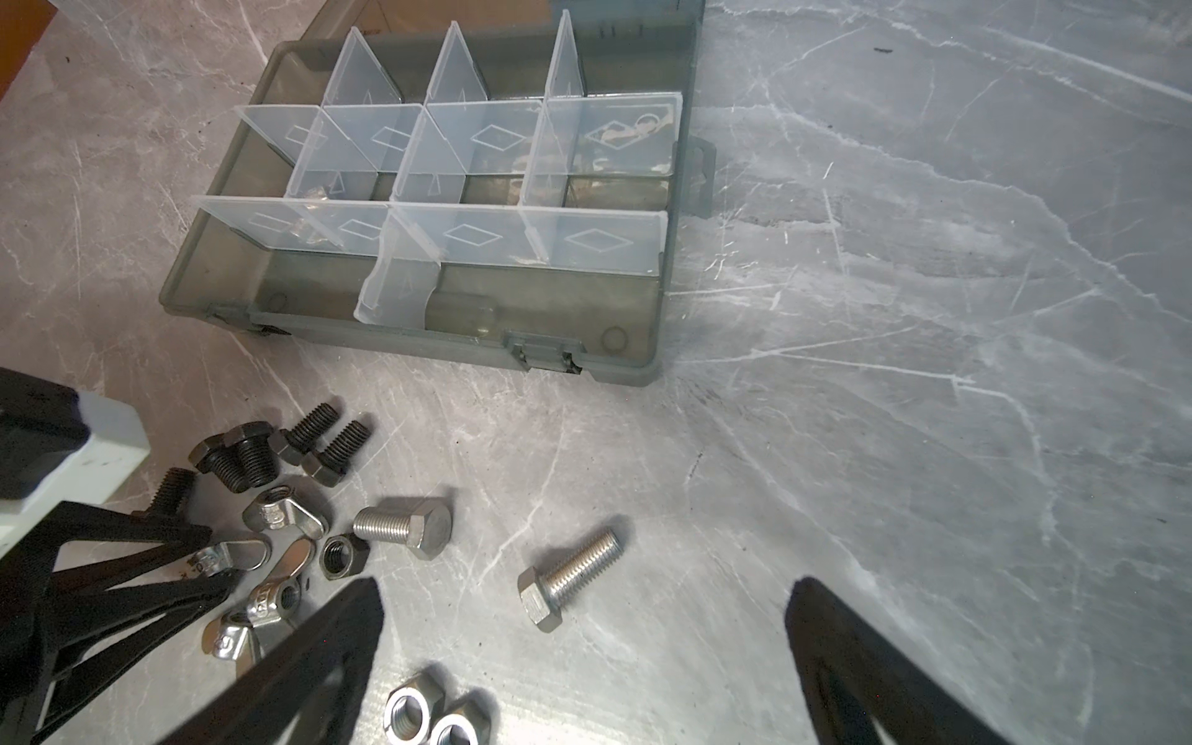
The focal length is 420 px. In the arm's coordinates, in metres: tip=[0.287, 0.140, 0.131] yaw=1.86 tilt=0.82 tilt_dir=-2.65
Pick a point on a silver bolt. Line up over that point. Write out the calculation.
Silver bolt: pixel (580, 560)
Spot straight below the gripper: (630, 552)
Error right in the picture ~ -0.023 m
Error up in the picture ~ -0.003 m
Picture right, in the arm's axes = (cos(yaw), sin(yaw)) = (cos(1.86), sin(1.86)) = (-0.285, 0.958)
Picture up, in the arm's axes = (-sin(yaw), cos(yaw)) = (-0.958, -0.285)
Move = error right * picture right + error up * picture up = -0.023 * (-0.285, 0.958) + (-0.003) * (-0.958, -0.285) = (0.009, -0.021) m
Target = tip + move = (0.287, 0.140) + (0.009, -0.021) = (0.296, 0.119) m
Length of the move = sqrt(0.009**2 + (-0.021)**2) = 0.023 m
Lined up before the move (within 0.02 m)? 0.023 >= 0.02, so no
